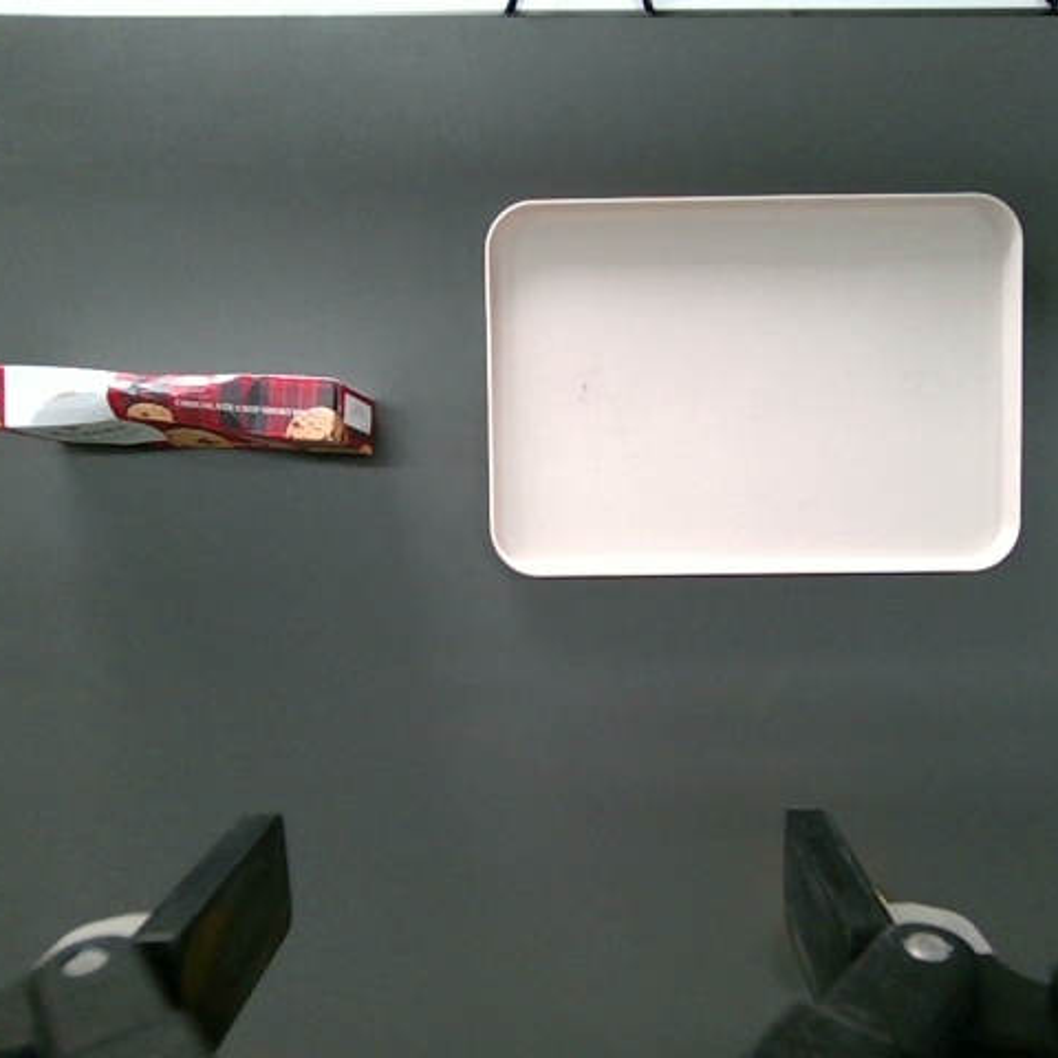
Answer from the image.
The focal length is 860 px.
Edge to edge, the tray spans 27 cm.
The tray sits 62 cm from the camera.
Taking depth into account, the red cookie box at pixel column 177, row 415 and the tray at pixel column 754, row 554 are 40 cm apart.
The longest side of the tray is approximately 38 cm.
